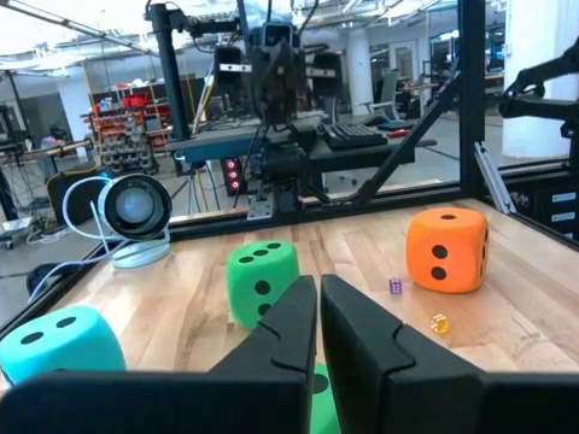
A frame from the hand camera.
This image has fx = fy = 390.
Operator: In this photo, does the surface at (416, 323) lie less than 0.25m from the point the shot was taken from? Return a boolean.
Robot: False
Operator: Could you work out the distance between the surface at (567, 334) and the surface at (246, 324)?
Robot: 0.310m
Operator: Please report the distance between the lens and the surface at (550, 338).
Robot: 0.355m
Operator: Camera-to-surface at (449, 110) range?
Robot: 0.722m
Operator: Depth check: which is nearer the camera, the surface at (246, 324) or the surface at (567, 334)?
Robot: The surface at (567, 334)
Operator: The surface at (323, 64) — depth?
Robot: 0.589m
